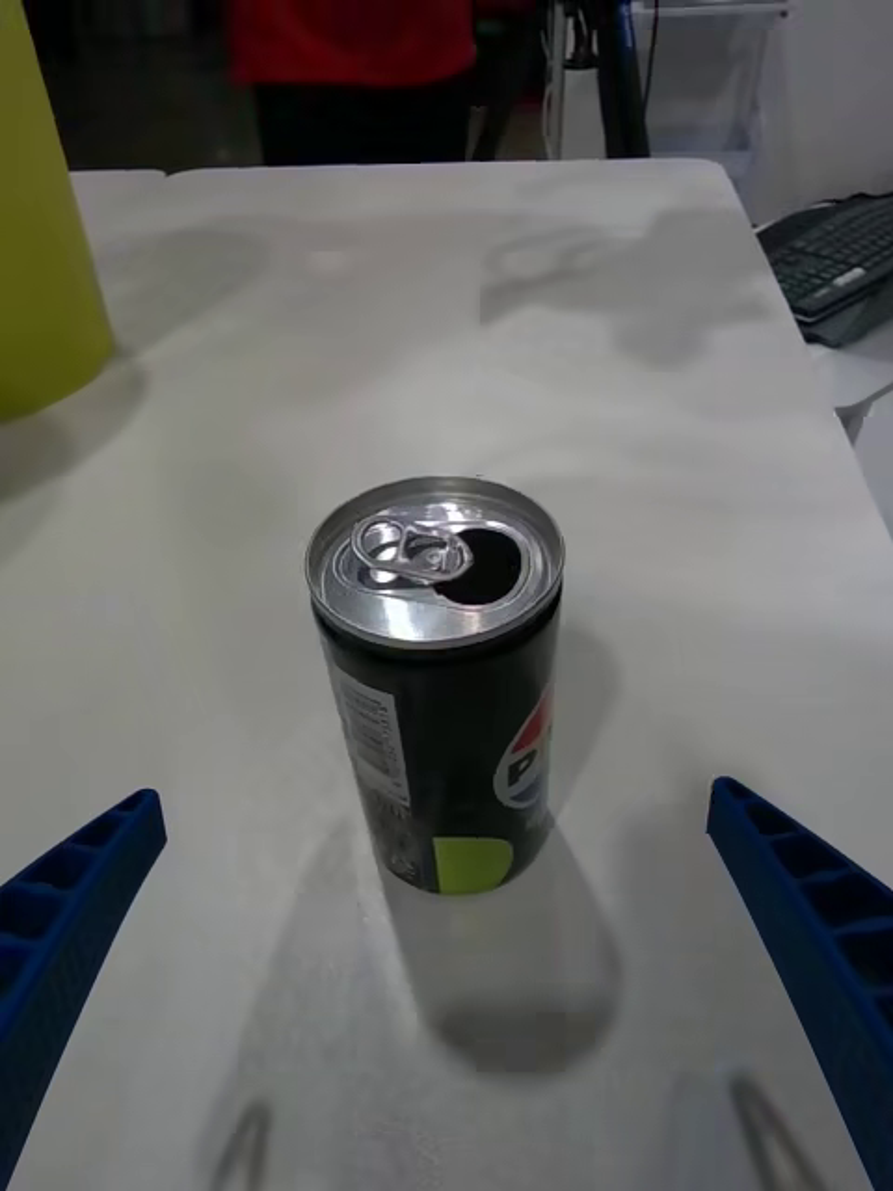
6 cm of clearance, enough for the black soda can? Yes
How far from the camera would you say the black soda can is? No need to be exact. Approximately 14 cm.
